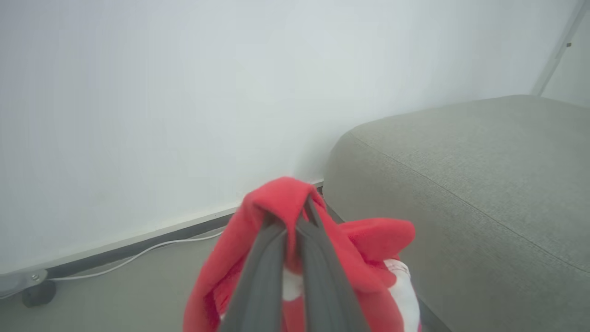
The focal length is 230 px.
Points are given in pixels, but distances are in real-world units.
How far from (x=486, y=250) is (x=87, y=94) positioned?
69.8 cm

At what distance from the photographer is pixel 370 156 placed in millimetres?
496

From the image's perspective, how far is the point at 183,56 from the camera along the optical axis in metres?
0.432

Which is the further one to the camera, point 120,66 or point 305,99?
point 305,99

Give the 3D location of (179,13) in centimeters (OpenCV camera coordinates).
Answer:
(-20.2, -26.0, 39.4)

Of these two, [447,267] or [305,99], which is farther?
[305,99]

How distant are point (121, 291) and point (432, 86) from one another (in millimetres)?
1145

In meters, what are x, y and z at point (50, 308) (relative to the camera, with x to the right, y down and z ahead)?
(-0.557, 0.343, 0.476)

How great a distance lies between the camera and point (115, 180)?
497mm

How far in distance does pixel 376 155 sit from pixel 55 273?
81.8cm

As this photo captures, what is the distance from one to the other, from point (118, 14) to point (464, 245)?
26.08 inches

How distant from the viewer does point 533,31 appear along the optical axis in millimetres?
944

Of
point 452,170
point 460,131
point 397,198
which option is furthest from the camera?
point 460,131

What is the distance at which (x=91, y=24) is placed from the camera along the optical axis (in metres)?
0.347

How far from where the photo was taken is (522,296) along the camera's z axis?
0.912ft

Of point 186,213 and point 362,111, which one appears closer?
point 186,213

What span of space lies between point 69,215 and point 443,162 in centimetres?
79.1

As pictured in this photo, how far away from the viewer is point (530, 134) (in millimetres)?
467

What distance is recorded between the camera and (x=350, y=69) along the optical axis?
0.626 meters

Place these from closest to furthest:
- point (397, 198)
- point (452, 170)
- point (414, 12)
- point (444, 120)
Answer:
point (452, 170) → point (397, 198) → point (444, 120) → point (414, 12)

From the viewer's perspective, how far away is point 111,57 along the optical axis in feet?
1.254

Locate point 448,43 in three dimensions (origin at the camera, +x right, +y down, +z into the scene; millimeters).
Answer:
(517, -387, 739)

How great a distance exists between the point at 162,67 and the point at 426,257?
600mm
